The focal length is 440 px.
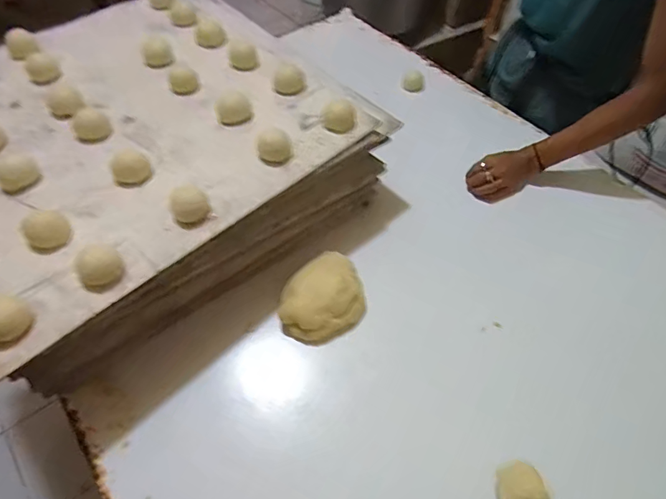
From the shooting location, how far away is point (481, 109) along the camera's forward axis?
101.7 centimetres

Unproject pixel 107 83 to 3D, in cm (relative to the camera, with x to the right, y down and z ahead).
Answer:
(-38.0, -27.9, 74.7)

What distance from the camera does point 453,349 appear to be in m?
0.780

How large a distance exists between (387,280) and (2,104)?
68.9 cm

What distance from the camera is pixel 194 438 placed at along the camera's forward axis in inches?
27.62

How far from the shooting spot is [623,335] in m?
0.683

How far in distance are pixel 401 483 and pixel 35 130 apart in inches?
31.66

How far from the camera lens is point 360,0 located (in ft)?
6.970

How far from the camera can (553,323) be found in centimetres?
73.7

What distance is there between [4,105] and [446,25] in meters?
2.195

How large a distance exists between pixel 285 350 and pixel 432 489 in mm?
332

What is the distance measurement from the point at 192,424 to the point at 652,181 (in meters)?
1.908

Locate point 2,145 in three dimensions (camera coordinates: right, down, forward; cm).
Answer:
(-49.2, -15.5, 65.9)

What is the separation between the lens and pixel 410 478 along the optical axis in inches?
29.13

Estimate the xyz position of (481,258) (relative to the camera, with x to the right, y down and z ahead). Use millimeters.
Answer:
(269, 16, 803)

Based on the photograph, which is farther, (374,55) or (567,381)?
(374,55)

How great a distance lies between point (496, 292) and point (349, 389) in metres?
0.311

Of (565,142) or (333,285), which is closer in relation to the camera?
(333,285)

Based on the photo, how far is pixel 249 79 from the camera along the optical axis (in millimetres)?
738

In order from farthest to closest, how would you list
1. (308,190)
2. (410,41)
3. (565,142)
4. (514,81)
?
(410,41)
(514,81)
(565,142)
(308,190)

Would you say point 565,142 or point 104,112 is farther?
point 565,142

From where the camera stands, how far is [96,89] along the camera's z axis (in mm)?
735

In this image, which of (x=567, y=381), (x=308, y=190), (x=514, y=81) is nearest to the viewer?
(x=308, y=190)
